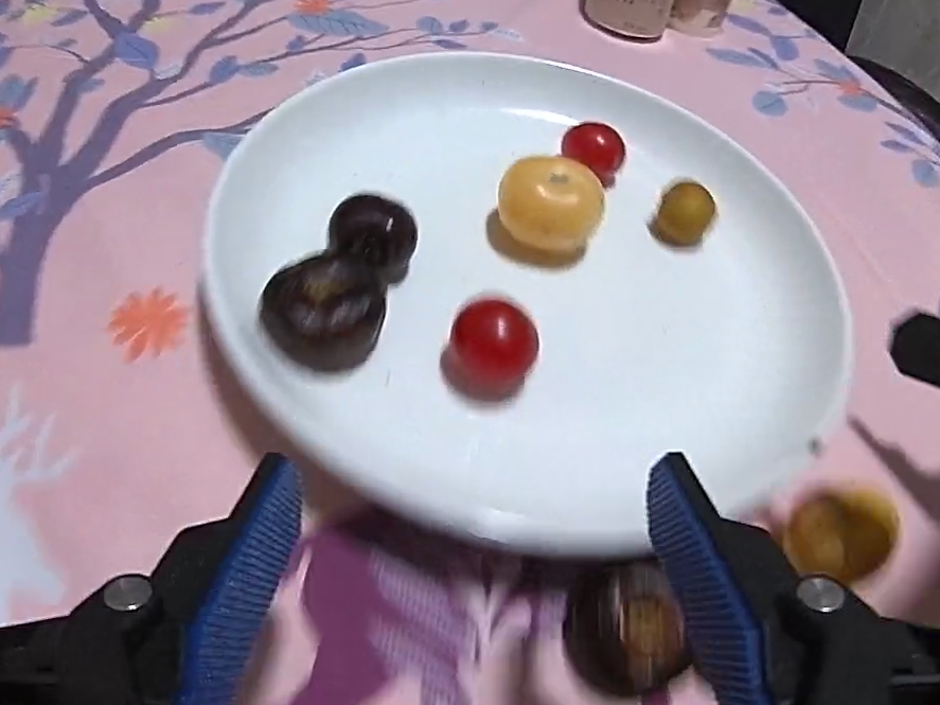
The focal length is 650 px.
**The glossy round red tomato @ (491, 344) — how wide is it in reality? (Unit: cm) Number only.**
2.9

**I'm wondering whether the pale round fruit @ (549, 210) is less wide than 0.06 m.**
Yes.

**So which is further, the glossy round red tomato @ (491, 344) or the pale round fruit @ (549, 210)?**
pale round fruit

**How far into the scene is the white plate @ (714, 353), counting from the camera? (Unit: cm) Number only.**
24.8

